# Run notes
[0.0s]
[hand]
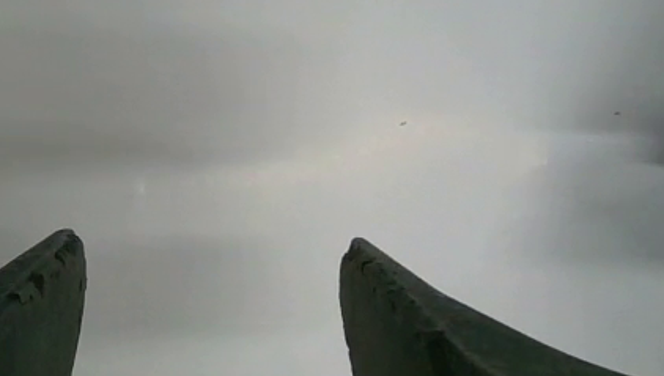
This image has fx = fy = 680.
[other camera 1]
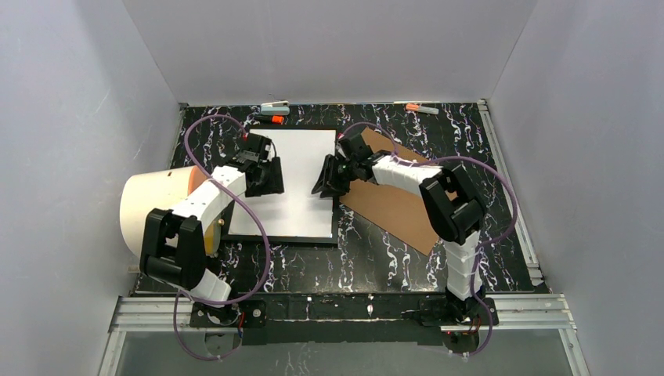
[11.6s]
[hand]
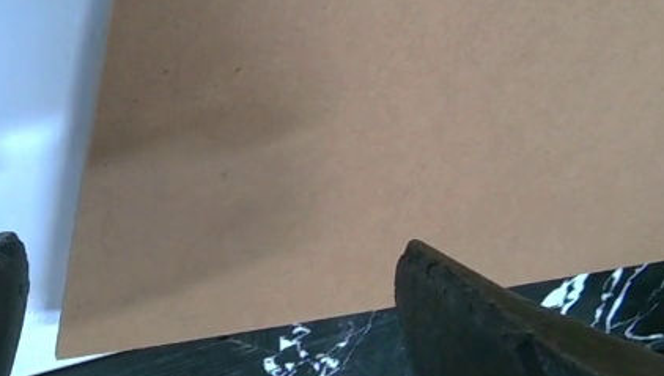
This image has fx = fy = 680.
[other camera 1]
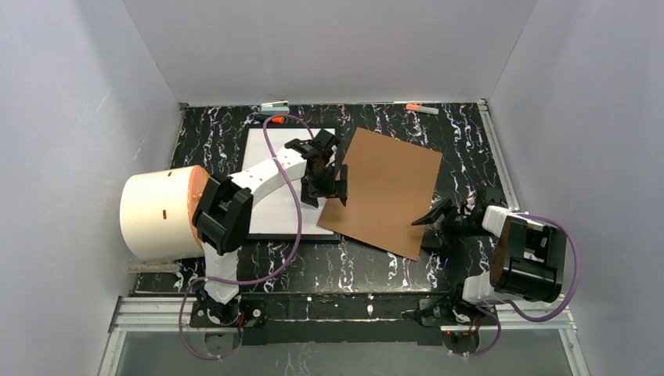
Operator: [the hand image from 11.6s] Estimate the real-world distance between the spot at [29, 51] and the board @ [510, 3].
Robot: approx 5.1 in
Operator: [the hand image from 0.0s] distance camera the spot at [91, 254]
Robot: The camera is 7.8 in from the spot at [91, 254].
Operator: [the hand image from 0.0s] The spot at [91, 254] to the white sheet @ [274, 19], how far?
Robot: Around 3.5 in.
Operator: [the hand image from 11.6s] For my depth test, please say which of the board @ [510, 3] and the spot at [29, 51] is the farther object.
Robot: the board @ [510, 3]
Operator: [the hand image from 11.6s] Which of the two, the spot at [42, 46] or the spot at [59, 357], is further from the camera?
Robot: The spot at [59, 357], it's more distant.
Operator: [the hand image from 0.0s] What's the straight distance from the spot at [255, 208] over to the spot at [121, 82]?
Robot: About 2.2 in, straight-line.
